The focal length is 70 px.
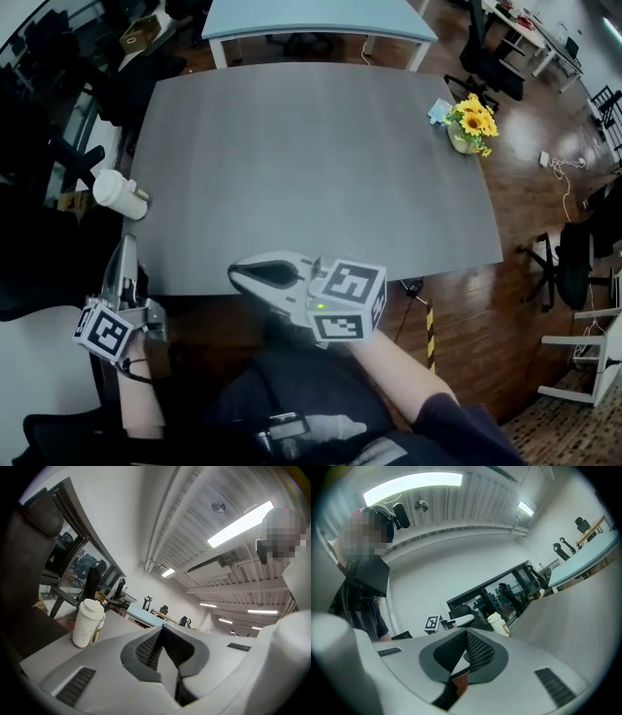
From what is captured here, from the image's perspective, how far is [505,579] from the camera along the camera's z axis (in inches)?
81.17

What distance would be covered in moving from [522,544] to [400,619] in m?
4.885

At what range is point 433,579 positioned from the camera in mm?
1329

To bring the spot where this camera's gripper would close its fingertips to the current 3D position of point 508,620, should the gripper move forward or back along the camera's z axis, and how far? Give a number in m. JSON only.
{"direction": "forward", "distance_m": 0.624}

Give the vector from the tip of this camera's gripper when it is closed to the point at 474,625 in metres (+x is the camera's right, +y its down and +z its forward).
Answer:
(0.136, 0.447, 0.842)

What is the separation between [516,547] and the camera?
243.8 cm

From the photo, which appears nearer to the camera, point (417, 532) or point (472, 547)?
point (417, 532)

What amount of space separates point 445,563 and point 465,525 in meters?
0.861

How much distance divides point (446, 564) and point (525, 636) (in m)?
1.630

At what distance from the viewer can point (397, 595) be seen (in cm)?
109.4

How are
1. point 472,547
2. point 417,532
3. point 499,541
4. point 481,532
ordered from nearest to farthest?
point 417,532 < point 481,532 < point 472,547 < point 499,541

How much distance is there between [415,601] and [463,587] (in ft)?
2.988

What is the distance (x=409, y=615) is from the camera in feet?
3.335

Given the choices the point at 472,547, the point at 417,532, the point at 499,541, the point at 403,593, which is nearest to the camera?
the point at 417,532

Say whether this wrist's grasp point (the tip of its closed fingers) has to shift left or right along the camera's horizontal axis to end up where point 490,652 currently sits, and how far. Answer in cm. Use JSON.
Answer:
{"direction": "right", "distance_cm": 3.5}

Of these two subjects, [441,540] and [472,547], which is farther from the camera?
[472,547]

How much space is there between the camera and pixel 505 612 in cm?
169.7

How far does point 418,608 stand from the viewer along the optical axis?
42.94 inches

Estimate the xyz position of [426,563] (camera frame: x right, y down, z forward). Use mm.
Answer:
(-858, -553, 1428)

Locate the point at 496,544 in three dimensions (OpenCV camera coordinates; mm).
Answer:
(1034, -1500, 2143)

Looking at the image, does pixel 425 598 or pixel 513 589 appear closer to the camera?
pixel 425 598

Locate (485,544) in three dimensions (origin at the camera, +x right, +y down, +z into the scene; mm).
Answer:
(616, -1370, 2013)

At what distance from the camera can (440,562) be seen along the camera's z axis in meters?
1.496

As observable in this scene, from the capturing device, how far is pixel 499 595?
1818 mm

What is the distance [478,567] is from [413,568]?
1427 millimetres

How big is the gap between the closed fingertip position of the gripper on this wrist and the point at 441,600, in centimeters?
118.6

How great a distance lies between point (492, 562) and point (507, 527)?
128.2cm
